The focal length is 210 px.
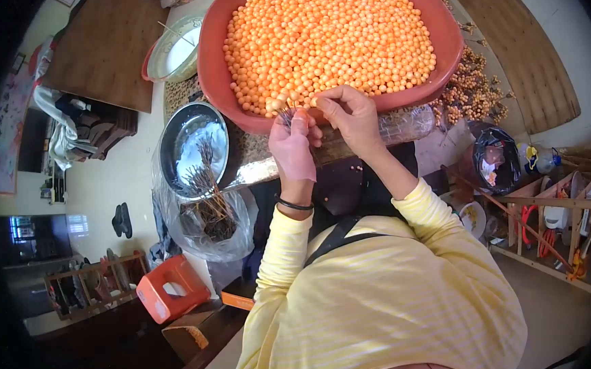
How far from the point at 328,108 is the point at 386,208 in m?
0.277

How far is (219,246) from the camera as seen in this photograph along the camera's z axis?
809 millimetres

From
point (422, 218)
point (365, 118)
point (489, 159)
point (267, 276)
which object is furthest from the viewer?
point (489, 159)

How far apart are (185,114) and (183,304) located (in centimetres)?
93.2

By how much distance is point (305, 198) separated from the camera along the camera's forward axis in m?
0.312

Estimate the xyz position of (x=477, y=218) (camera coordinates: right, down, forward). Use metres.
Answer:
(0.724, 0.145, 0.597)

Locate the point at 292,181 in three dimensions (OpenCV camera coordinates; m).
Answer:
(-0.004, -0.005, 0.295)

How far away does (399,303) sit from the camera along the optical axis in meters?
0.173

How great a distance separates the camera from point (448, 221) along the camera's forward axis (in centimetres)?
28.0

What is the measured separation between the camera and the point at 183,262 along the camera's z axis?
3.136 feet

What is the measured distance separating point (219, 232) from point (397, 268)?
813mm

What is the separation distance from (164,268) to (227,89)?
97.2cm

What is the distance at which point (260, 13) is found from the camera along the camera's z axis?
13.07 inches

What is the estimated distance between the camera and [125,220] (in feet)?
3.809

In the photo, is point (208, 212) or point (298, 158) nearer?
point (298, 158)

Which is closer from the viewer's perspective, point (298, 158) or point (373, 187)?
point (298, 158)

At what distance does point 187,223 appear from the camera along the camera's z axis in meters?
0.786

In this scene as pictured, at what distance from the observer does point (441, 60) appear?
272 millimetres

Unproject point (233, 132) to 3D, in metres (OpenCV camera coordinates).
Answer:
(-0.130, -0.106, 0.412)

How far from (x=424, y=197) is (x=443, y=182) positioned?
0.561 m

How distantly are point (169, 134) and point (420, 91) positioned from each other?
53.7 centimetres

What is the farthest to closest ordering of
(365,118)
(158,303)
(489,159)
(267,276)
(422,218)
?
(158,303)
(489,159)
(267,276)
(422,218)
(365,118)
